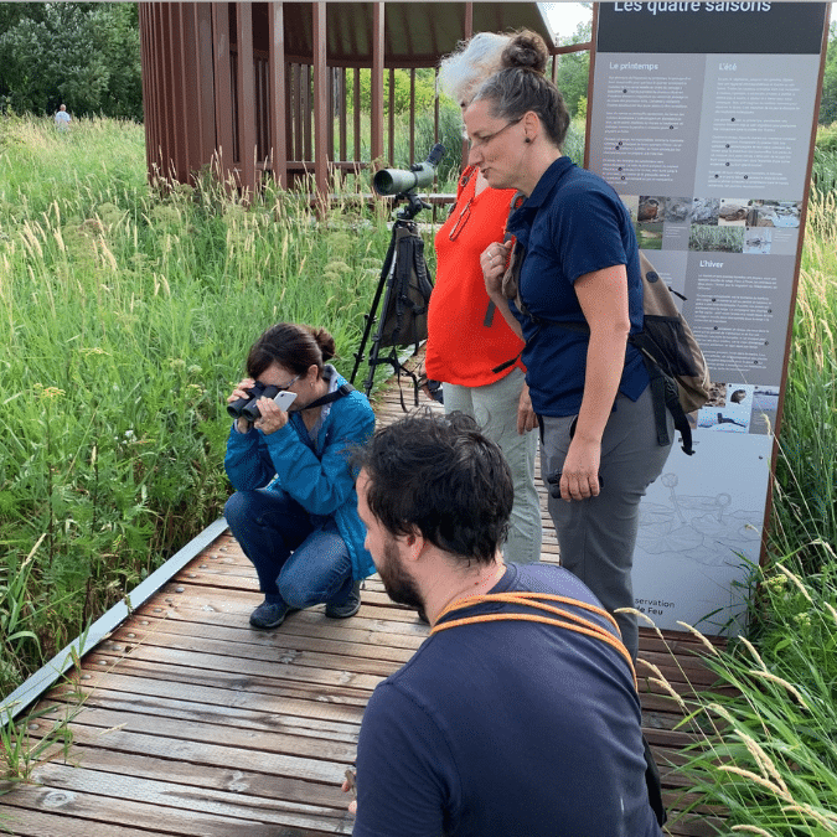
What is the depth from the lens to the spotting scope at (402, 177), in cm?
443.0
